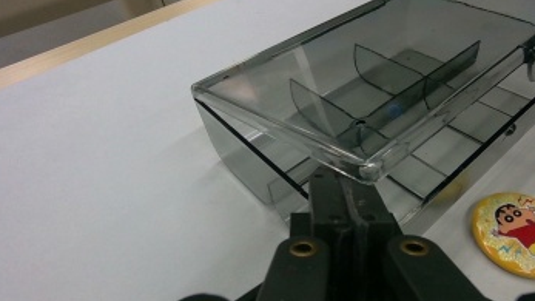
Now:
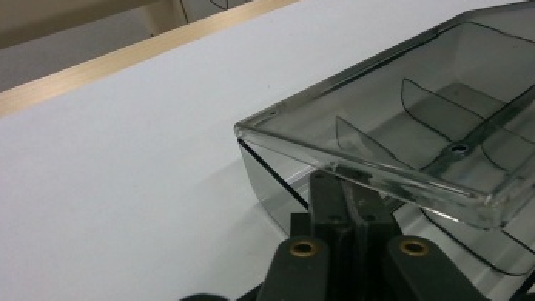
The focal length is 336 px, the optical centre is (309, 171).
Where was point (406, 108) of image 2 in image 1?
[360, 73]
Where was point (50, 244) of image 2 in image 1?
[27, 205]
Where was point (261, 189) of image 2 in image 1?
[221, 146]
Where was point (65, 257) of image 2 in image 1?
[42, 215]
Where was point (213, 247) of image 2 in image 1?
[179, 200]
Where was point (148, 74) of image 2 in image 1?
[119, 54]
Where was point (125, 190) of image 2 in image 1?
[98, 156]
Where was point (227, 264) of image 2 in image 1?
[191, 213]
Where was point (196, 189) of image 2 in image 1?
[164, 152]
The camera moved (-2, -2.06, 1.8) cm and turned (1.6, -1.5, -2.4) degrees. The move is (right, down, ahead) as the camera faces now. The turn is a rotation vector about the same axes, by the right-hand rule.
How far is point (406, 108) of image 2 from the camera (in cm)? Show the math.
Match in image 1: (360, 73)
Lens distortion: small
Without the rotation = (360, 73) rotated by (-1.6, 1.5, 2.4) degrees = (372, 85)
Parallax in x = 372 - 406 = -34 px
Pixels from centre = 372 - 309 = 63 px
Depth = (focal length × move right - pixels from centre × move ahead) / parallax = (336 × (-2) - 63 × 1.8) / (-34) = (-672 - 113.4) / (-34) = -785.4 / (-34) = 23.1 cm
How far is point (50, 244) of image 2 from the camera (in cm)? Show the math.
Match in image 1: (27, 205)
Lens distortion: small
Without the rotation = (27, 205) rotated by (-1.6, 1.5, 2.4) degrees = (40, 202)
Parallax in y = 202 - 244 = -42 px
Pixels from centre = 202 - 171 = 31 px
Depth = (focal length × move down - pixels from centre × move ahead) / parallax = (336 × (-2.06) - 31 × 1.8) / (-42) = (-692.16 - 55.8) / (-42) = -747.96 / (-42) = 17.8 cm
